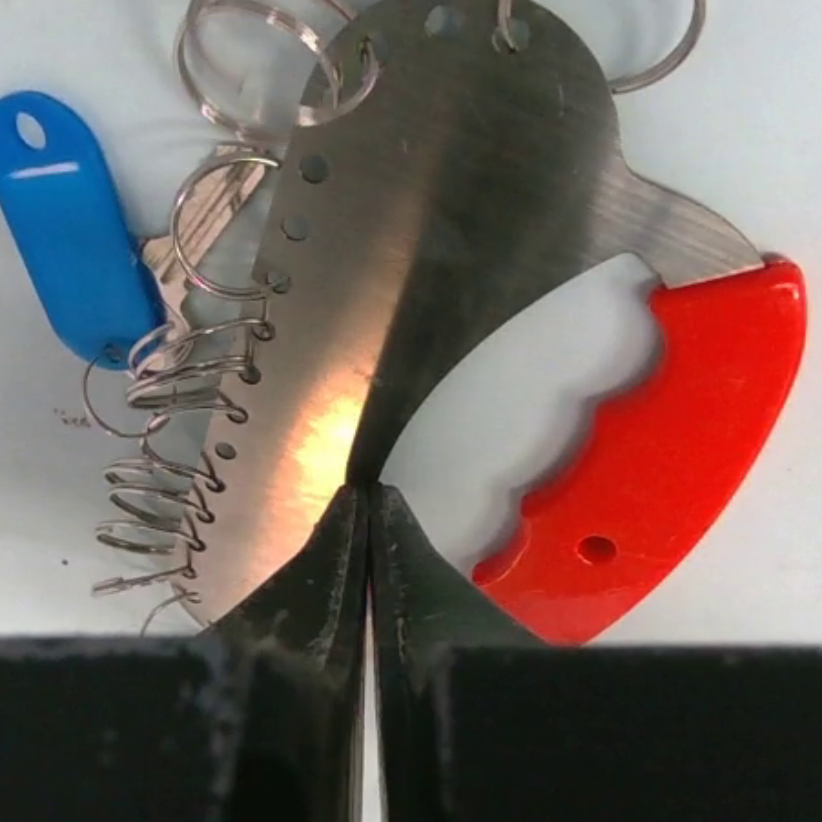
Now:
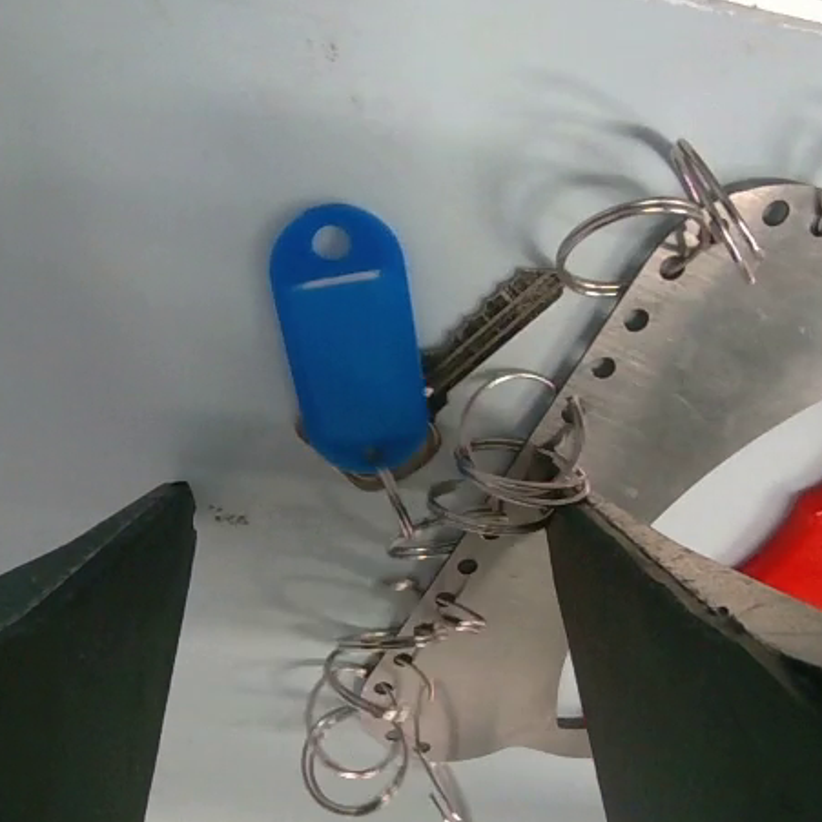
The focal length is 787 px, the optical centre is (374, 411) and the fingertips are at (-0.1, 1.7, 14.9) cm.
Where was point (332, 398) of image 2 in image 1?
[65, 292]
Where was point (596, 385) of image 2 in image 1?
[293, 249]
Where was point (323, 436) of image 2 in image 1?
[68, 332]
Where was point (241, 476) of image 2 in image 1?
[66, 372]
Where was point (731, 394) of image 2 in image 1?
[456, 265]
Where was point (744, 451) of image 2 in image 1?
[495, 338]
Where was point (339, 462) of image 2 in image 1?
[89, 359]
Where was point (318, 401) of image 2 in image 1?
[54, 295]
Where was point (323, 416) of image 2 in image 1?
[62, 311]
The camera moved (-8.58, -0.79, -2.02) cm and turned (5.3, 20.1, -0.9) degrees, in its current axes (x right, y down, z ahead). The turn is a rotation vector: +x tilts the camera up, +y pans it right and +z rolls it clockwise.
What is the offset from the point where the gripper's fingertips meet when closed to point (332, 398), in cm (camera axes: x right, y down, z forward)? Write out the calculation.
Same point in image 1: (65, 292)
Lens distortion: small
Corrected for the turn = (65, 292) rotated by (-5.3, -20.1, 0.9) degrees = (-315, 338)
Parallax in x = -315 - 332 = -647 px
Pixels from centre = -315 - 374 = -689 px
Depth = (focal length * move right - pixels from centre * move ahead) / parallax = (787 * (-8.58) - (-689) * (-2.02)) / (-647) = (-6752.46 - 1391.78) / (-647) = -8144.24 / (-647) = 12.6 cm
Right of the camera = (x - centre x) * depth / focal length = (332 - 374) * 12.6 / 787 = -0.7 cm
Down from the camera = (y - centre y) * depth / focal length = (398 - 411) * 12.6 / 787 = -0.2 cm
From the fingertips = (right, down, depth) - fingertips = (-0.7, -0.2, 12.6) - (-0.1, 1.7, 14.9) = (-0.6, -1.9, -2.3) cm
Between the fingers? no
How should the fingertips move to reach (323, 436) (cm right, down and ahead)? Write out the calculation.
Same point in image 1: (68, 332)
Lens distortion: small
Corrected for the turn = (68, 332) rotated by (-5.3, -20.1, 0.9) degrees = (-314, 387)
Parallax in x = -314 - 323 = -637 px
Pixels from centre = -314 - 374 = -688 px
Depth = (focal length * move right - pixels from centre * move ahead) / parallax = (787 * (-8.58) - (-688) * (-2.02)) / (-637) = (-6752.46 - 1389.76) / (-637) = -8142.22 / (-637) = 12.8 cm
Right of the camera = (x - centre x) * depth / focal length = (323 - 374) * 12.8 / 787 = -0.8 cm
Down from the camera = (y - centre y) * depth / focal length = (436 - 411) * 12.8 / 787 = 0.4 cm
From the fingertips = (right, down, depth) - fingertips = (-0.8, 0.4, 12.8) - (-0.1, 1.7, 14.9) = (-0.7, -1.3, -2.1) cm
Between the fingers? no
